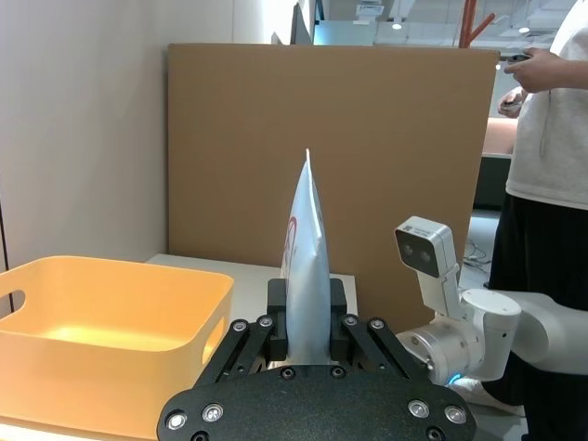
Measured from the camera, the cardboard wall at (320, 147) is 810 millimeters away.
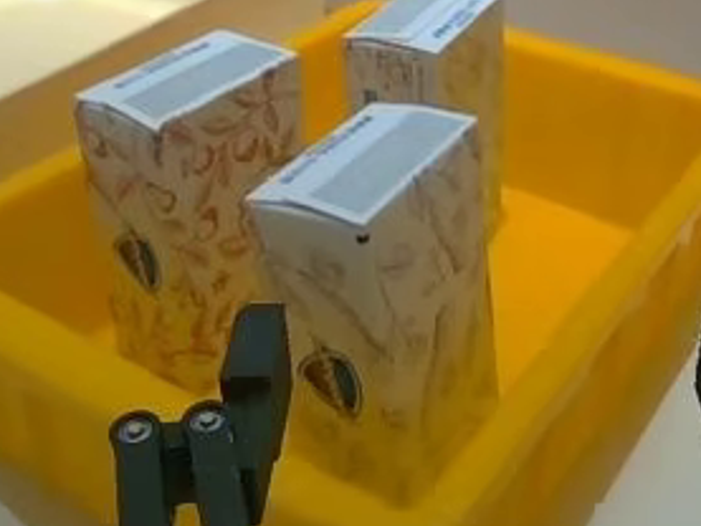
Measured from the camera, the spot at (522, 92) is 403 millimeters away.
